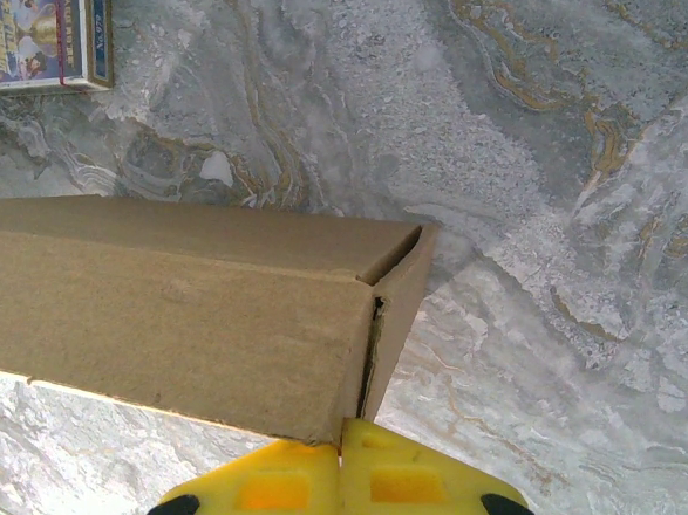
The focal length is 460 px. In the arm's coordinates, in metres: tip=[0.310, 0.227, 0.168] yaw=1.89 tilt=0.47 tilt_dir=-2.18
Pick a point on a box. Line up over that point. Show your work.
Box: at (34, 38)
Spot straight below the gripper: (421, 319)
Offset right in the image ≈ -0.218 m
Offset up in the image ≈ 0.163 m
Image right, in the arm's axes = (cos(yaw), sin(yaw)) = (cos(1.89), sin(1.89)) = (-0.314, 0.949)
Image up, in the arm's axes = (-sin(yaw), cos(yaw)) = (-0.949, -0.314)
Move = offset right * image right + offset up * image up = -0.218 * (-0.314, 0.949) + 0.163 * (-0.949, -0.314) = (-0.086, -0.258) m
New position = tip + move = (0.310, 0.227) + (-0.086, -0.258) = (0.224, -0.031) m
Length of the move = sqrt((-0.086)^2 + (-0.258)^2) = 0.272 m
Lined up before the move (within 0.02 m)? 0.272 >= 0.02, so no
